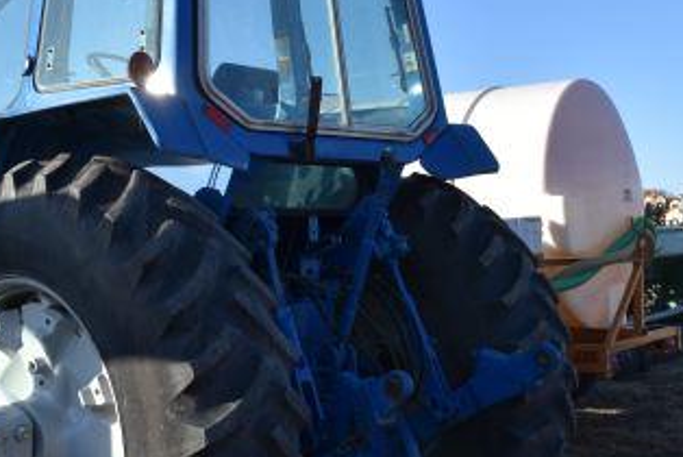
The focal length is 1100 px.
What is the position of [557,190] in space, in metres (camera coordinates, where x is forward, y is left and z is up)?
(8.29, -1.58, 0.29)

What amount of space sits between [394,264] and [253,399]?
4.20 ft

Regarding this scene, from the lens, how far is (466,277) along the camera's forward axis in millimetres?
4117

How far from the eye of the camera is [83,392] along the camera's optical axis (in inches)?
126

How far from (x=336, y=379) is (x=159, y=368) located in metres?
0.86

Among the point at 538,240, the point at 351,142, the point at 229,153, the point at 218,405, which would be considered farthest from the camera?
the point at 538,240

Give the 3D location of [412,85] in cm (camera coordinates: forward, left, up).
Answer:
(433, -27, 56)

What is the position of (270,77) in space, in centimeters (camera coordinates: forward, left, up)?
(375, 24, 52)

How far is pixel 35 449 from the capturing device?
3245mm

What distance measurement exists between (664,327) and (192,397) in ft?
22.6

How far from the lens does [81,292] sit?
9.56 feet

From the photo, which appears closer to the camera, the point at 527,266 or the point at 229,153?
the point at 229,153

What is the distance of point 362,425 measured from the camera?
3.34m

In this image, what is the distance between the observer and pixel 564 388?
4022 millimetres

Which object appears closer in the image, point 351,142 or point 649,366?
point 351,142

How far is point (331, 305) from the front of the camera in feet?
12.3

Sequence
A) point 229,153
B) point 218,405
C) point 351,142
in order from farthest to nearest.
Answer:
point 351,142 → point 229,153 → point 218,405

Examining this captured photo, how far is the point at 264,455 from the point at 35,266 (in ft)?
2.80

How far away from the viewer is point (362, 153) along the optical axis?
12.9ft

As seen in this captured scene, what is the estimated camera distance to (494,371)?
3.59 metres

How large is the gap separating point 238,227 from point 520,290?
1147 millimetres

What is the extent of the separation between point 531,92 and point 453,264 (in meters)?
4.80
